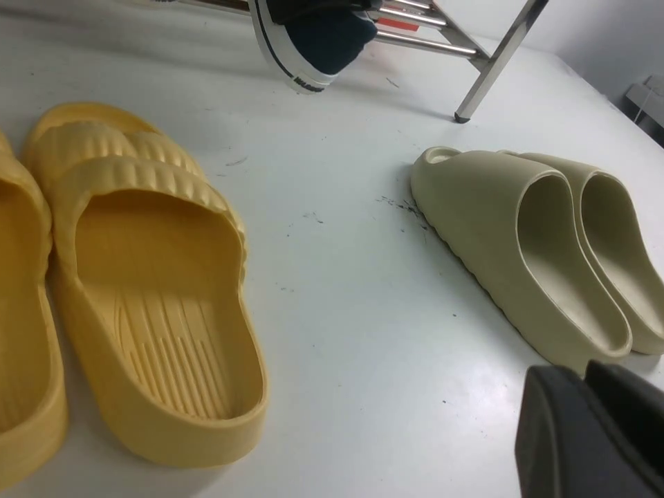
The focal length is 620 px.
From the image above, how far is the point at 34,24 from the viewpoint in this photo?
0.495m

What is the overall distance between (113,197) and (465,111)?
0.466 m

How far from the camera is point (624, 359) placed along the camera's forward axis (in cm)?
50.7

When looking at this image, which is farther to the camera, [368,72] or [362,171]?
[368,72]

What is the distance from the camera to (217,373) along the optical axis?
1.012 feet

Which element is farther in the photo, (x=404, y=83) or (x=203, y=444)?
(x=404, y=83)

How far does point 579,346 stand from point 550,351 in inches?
0.79

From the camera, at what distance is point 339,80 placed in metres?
0.667

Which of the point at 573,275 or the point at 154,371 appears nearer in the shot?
the point at 154,371

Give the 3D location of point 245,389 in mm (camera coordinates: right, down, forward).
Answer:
(-42, 69, 305)

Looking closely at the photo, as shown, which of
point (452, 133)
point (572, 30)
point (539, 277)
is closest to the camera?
point (539, 277)

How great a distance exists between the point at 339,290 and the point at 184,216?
0.379ft

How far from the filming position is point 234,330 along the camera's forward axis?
33.0cm

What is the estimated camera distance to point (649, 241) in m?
0.709

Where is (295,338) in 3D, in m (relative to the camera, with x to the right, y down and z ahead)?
(-0.022, 0.054, 0.372)

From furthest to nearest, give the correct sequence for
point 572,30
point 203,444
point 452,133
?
point 572,30
point 452,133
point 203,444

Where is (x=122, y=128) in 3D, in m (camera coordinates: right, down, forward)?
(-0.134, -0.077, 0.402)

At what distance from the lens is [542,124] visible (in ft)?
2.782

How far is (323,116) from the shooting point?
1.939 ft

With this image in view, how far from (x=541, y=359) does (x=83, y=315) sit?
321mm

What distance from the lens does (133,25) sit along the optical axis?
22.13 inches

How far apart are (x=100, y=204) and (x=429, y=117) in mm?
433

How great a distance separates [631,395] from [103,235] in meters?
0.305
